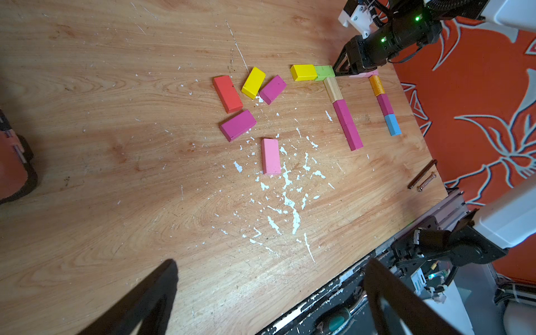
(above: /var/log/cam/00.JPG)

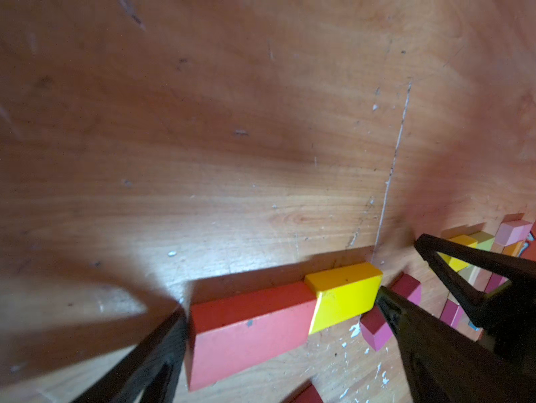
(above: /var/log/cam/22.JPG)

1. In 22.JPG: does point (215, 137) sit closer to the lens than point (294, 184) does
Yes.
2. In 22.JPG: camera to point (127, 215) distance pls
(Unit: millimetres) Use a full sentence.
The distance between the lens and point (127, 215) is 78 millimeters.
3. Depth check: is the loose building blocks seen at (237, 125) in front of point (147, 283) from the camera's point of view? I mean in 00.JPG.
No.
